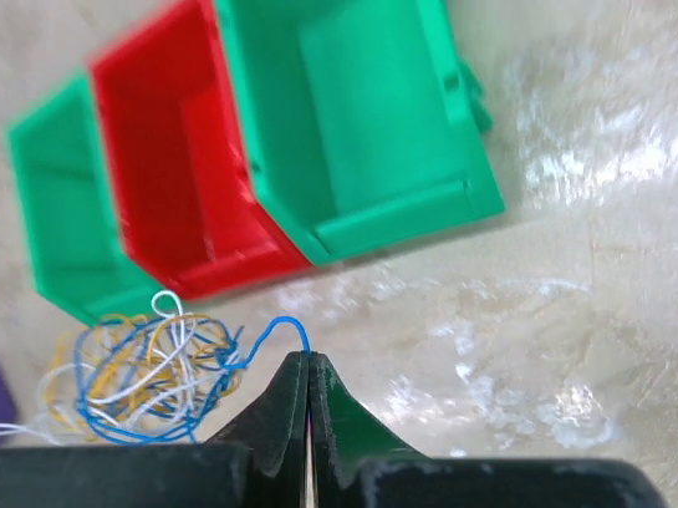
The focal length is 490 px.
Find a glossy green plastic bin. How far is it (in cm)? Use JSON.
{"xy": [363, 117], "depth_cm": 31.9}
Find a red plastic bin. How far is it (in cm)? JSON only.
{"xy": [195, 227], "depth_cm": 39.0}
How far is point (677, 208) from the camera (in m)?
0.237
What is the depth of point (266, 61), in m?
0.296
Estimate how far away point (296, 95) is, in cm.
31.8
